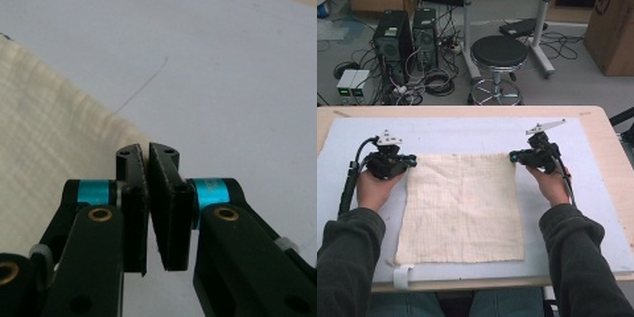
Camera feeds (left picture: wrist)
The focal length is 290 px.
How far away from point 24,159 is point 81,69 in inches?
3.26

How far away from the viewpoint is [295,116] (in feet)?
0.61

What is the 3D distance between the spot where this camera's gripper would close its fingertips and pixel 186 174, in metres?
0.06

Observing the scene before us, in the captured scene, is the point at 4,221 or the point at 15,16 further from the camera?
the point at 15,16

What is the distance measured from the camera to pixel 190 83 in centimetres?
20.1

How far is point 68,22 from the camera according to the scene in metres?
0.24

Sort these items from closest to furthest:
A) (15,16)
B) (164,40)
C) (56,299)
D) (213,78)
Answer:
1. (56,299)
2. (213,78)
3. (164,40)
4. (15,16)

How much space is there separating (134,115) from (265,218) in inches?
3.78

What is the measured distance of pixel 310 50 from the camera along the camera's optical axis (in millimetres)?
216

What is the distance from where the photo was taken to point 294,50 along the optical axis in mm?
216

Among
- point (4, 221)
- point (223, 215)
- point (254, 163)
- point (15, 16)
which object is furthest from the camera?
point (15, 16)

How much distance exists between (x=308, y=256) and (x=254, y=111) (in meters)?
0.09

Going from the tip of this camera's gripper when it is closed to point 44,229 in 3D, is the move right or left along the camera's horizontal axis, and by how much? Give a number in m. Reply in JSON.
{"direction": "left", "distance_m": 0.053}

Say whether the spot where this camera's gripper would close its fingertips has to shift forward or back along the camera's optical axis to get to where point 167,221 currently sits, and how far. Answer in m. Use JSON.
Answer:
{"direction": "back", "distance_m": 0.031}

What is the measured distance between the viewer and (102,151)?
0.14 m

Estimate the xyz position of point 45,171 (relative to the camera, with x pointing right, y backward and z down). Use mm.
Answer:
(-68, -164, 8)

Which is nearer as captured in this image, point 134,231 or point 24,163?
point 134,231

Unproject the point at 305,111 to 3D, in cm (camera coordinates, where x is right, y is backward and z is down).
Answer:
(8.8, -18.9, -2.8)

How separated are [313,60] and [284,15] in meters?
0.05

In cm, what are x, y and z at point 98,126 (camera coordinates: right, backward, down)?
(-3.1, -14.4, -1.6)

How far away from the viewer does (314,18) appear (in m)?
0.23

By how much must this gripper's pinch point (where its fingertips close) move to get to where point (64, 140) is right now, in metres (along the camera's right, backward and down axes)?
(-0.046, -0.047, -0.017)

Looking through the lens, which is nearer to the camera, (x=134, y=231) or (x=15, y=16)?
(x=134, y=231)

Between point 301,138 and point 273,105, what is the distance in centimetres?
2.7

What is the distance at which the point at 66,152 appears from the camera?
0.16m

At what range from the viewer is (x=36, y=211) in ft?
0.50

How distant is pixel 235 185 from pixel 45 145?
0.12 m
